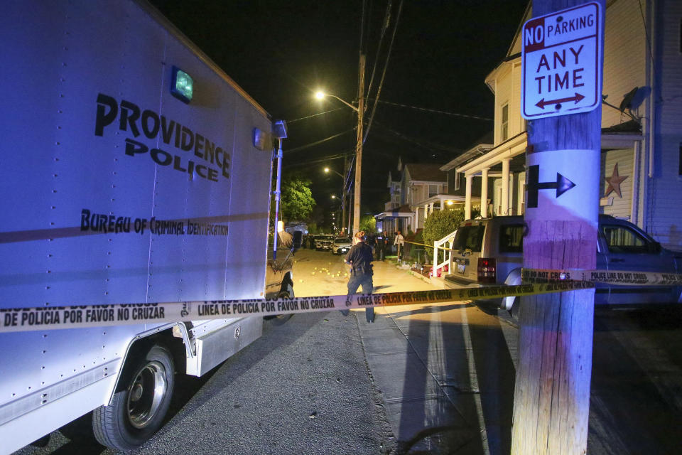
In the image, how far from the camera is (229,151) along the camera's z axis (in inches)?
183

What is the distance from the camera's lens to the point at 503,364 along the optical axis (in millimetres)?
5418

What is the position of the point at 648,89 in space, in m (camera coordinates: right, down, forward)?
(7.82, -3.51, 10.55)

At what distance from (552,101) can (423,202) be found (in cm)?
2888

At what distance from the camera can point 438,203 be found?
29281 millimetres

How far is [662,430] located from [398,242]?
681 inches

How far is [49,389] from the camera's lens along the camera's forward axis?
2426 millimetres

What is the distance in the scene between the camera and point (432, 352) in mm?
6027

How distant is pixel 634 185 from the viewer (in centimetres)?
1087

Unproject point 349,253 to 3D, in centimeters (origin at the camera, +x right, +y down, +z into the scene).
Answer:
(16, 51, 820)

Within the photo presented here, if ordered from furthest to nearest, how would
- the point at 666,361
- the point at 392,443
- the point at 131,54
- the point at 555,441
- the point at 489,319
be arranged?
1. the point at 489,319
2. the point at 666,361
3. the point at 392,443
4. the point at 131,54
5. the point at 555,441

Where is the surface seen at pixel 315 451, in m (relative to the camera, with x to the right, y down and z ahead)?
(-0.21, 1.83, 3.39)

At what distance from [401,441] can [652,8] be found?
40.9ft

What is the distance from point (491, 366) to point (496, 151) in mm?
10504

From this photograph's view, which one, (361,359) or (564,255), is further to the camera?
(361,359)

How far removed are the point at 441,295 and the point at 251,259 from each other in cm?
322

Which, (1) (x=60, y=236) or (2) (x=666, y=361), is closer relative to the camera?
(1) (x=60, y=236)

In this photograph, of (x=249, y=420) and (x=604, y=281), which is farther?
(x=249, y=420)

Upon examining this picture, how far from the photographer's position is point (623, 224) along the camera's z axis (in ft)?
23.5

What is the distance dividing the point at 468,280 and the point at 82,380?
662cm

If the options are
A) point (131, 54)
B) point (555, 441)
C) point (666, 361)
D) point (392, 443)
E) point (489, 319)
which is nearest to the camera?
point (555, 441)

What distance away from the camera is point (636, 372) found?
16.3ft

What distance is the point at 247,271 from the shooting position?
17.6 ft
